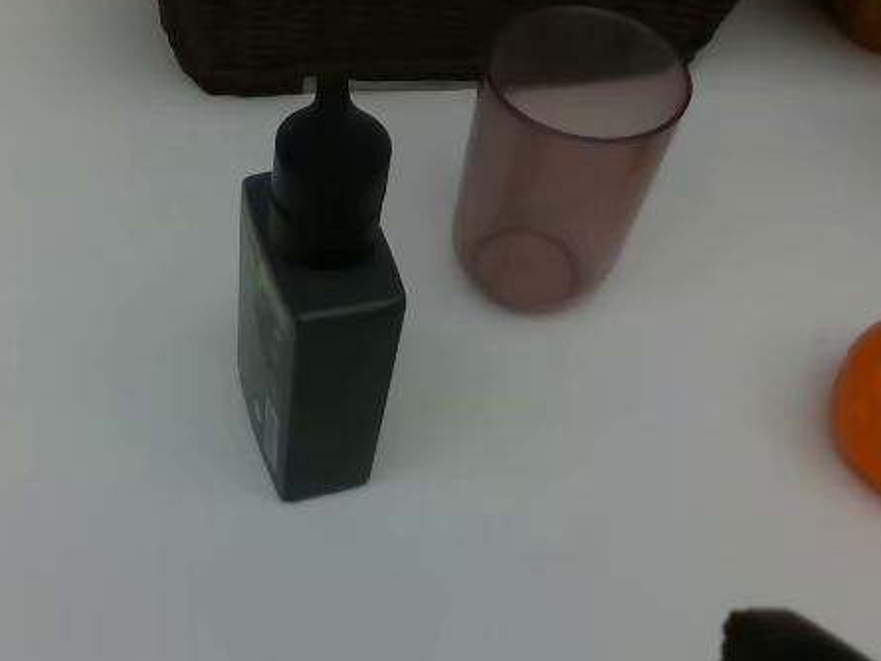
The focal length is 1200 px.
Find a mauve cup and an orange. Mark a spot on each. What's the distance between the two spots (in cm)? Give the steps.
Mauve cup: pixel (583, 99), depth ~ 41.4 cm
Orange: pixel (874, 380), depth ~ 40.4 cm
Offset across the image ~ 13.5 cm
Depth offset = 41.4 - 40.4 = 1.0 cm
Straight-line distance = sqrt(offset across the image**2 + depth offset**2) = sqrt(13.5**2 + 1.0**2) = 13.5 cm
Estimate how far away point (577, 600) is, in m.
0.396
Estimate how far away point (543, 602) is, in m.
0.395
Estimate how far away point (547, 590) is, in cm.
39.7
